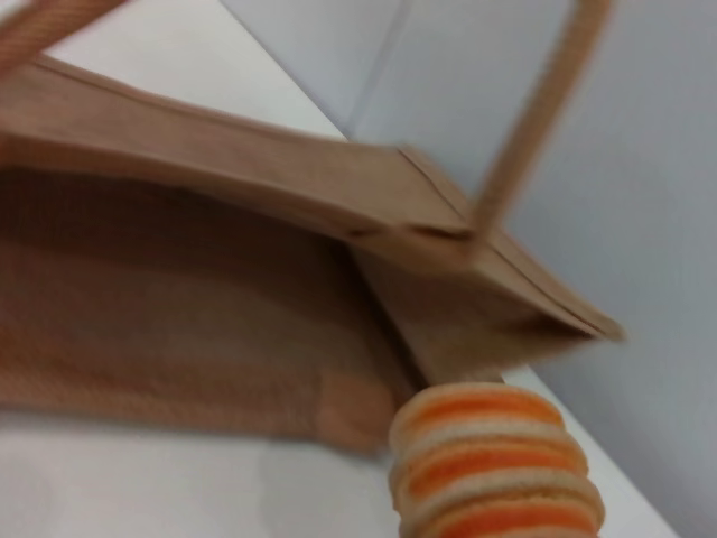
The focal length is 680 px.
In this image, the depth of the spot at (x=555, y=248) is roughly 16.4 inches.
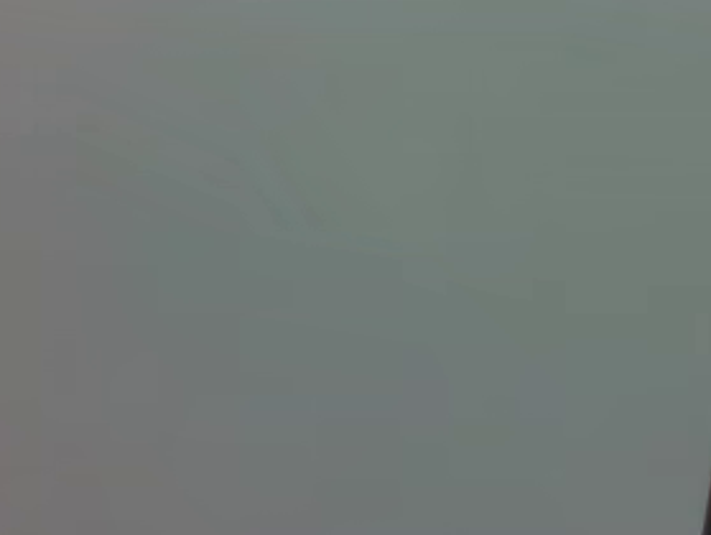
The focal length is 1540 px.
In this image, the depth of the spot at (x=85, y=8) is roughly 21.5 inches.
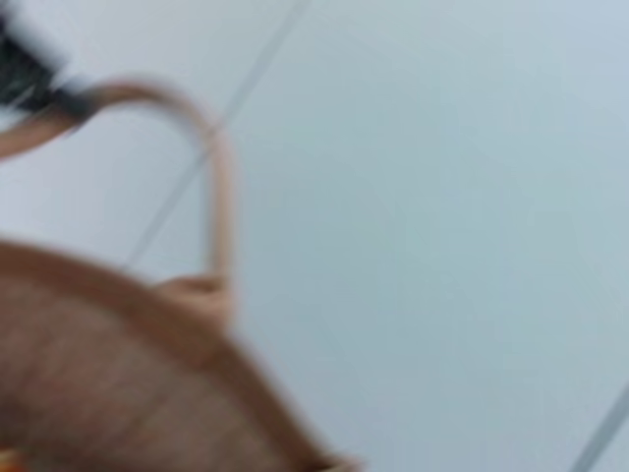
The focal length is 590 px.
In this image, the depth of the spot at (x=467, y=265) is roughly 16.5 inches.
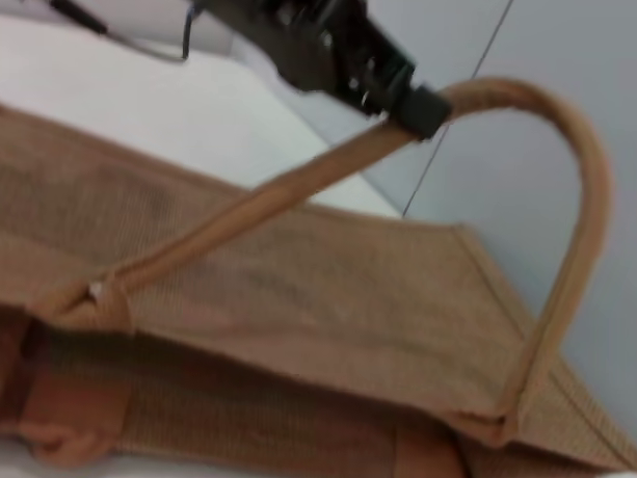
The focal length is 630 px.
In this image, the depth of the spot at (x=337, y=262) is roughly 16.7 inches.
